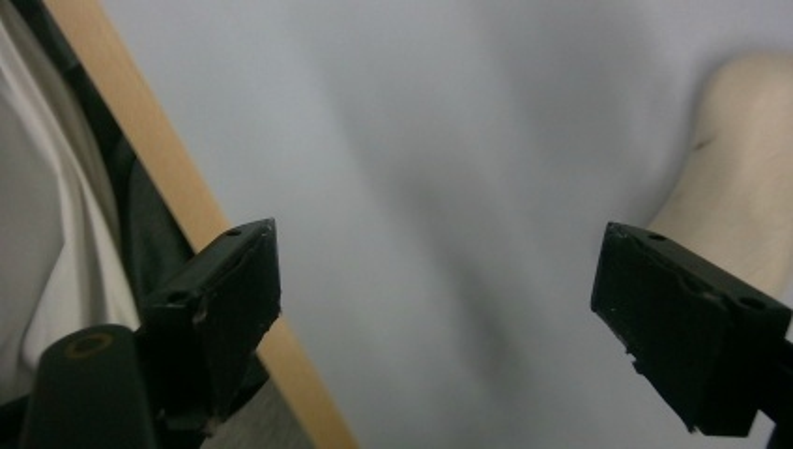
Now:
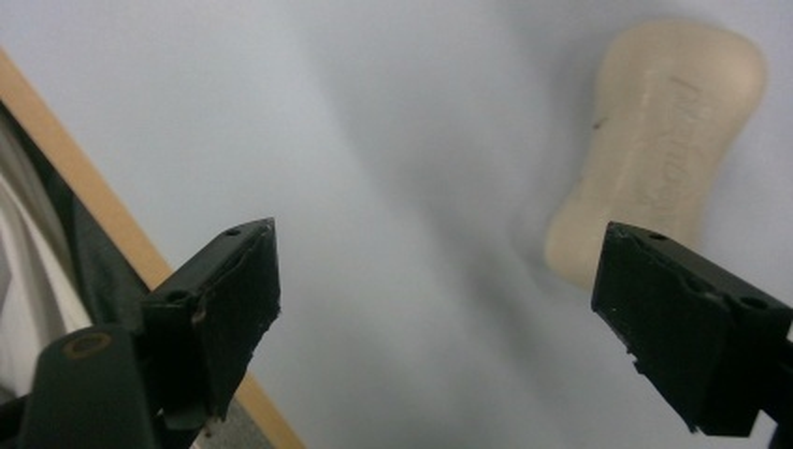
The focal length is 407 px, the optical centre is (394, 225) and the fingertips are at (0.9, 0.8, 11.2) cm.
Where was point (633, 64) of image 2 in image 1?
[744, 90]
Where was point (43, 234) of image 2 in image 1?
[100, 209]
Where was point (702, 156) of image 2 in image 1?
out of view
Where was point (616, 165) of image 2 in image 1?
[722, 184]
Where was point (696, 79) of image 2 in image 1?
out of view
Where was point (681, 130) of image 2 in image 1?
[788, 154]
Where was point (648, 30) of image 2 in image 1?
[758, 60]
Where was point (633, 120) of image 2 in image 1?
[743, 142]
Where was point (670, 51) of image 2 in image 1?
[782, 81]
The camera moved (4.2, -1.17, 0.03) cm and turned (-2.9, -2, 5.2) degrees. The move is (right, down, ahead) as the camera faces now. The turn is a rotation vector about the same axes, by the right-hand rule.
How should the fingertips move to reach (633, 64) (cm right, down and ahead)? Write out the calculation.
Same point in image 1: (744, 90)
Lens distortion: small
With the camera's turn undone = (744, 90) rotated by (2.9, 2, -5.2) degrees = (762, 28)
Disparity in x = 762 - 633 = 129 px
Pixels from centre = 762 - 394 = 368 px
Depth = (focal length * move right - pixels from centre * move ahead) / disparity = (407 * 4.2 - 368 * 0.03) / 129 = (1709.4 - 11.04) / 129 = 1698.36 / 129 = 13.2 cm
Right of the camera = (x - centre x) * depth / focal length = (633 - 394) * 13.2 / 407 = 7.8 cm
Down from the camera = (y - centre y) * depth / focal length = (64 - 225) * 13.2 / 407 = -5.2 cm
Offset = (right, down, depth) - fingertips = (7.8, -5.2, 13.2) - (0.9, 0.8, 11.2) = (6.9, -6.0, 2.0) cm
Between the fingers? no
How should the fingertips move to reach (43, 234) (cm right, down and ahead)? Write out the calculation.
Same point in image 1: (100, 209)
Lens distortion: small
With the camera's turn undone = (100, 209) rotated by (2.9, 2, -5.2) degrees = (119, 214)
Disparity in x = 119 - 43 = 76 px
Pixels from centre = 119 - 394 = -275 px
Depth = (focal length * move right - pixels from centre * move ahead) / disparity = (407 * 4.2 - (-275) * 0.03) / 76 = (1709.4 - (-8.25)) / 76 = 1717.65 / 76 = 22.6 cm
Right of the camera: about -19.7 cm
Down from the camera: about 0.5 cm
Offset = (right, down, depth) - fingertips = (-19.7, 0.5, 22.6) - (0.9, 0.8, 11.2) = (-20.6, -0.3, 11.4) cm
Between the fingers? no
